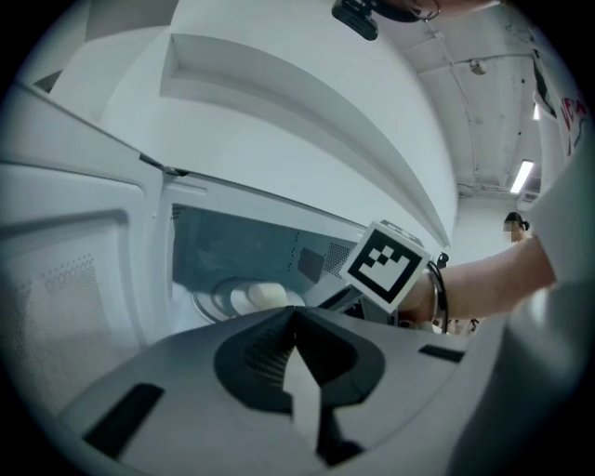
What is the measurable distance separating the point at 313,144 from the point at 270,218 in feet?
1.708

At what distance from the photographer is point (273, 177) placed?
0.473 m

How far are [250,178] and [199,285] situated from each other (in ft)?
1.179

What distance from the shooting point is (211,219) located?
13.33 inches

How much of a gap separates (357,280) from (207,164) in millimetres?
496

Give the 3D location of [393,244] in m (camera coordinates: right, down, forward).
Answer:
(0.087, 0.006, 0.113)

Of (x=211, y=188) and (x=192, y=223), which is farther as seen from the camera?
(x=192, y=223)

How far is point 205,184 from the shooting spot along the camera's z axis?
11.6 centimetres

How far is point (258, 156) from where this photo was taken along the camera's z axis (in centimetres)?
43.3

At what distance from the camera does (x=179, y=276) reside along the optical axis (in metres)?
0.227

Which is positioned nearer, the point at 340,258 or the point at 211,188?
the point at 211,188

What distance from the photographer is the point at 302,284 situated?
1.224 ft

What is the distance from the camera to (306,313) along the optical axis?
0.302 feet

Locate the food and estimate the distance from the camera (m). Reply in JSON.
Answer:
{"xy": [263, 296], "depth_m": 0.247}

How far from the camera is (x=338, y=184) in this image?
0.613 meters

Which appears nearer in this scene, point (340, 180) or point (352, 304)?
point (352, 304)

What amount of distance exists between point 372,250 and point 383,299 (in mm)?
47

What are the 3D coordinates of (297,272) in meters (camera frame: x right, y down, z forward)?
(0.001, 0.101, 0.404)
